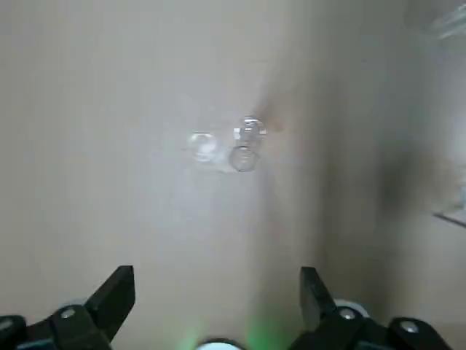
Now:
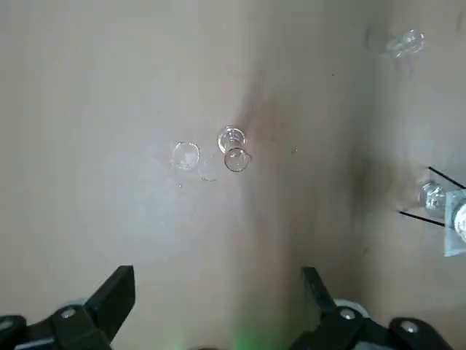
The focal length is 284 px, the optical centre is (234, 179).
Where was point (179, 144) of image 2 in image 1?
[195, 135]
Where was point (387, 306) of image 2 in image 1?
[416, 315]
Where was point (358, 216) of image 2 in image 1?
[387, 218]
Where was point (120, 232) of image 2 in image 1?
[137, 222]
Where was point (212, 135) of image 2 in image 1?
[230, 125]
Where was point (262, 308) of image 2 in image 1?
[278, 305]
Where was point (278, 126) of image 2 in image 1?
[301, 117]
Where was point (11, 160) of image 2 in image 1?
[36, 148]
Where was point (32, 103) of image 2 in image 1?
[54, 92]
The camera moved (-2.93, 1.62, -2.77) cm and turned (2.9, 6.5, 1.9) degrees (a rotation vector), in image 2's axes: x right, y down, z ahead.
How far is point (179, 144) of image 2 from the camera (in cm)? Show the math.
In image 1: (195, 135)
Lens distortion: small
With the camera's turn undone = (195, 135) rotated by (-2.9, -6.5, -1.9) degrees = (161, 151)
Shift in x = 161 - 179 = -18 px
Pixels from centre = 161 - 234 = -73 px
Depth = (focal length * move right - pixels from centre * move ahead) / shift = (284 * (-2.93) - (-73) * (-2.77)) / (-18) = (-832.12 - 202.21) / (-18) = -1034.33 / (-18) = 57.5 cm
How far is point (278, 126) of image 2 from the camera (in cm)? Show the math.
In image 1: (301, 117)
Lens distortion: small
With the camera's turn undone = (301, 117) rotated by (-2.9, -6.5, -1.9) degrees = (265, 131)
Shift in x = 265 - 278 = -13 px
Pixels from centre = 265 - 234 = 31 px
Depth = (focal length * move right - pixels from centre * move ahead) / shift = (284 * (-2.93) - 31 * (-2.77)) / (-13) = (-832.12 - (-85.87)) / (-13) = -746.25 / (-13) = 57.4 cm
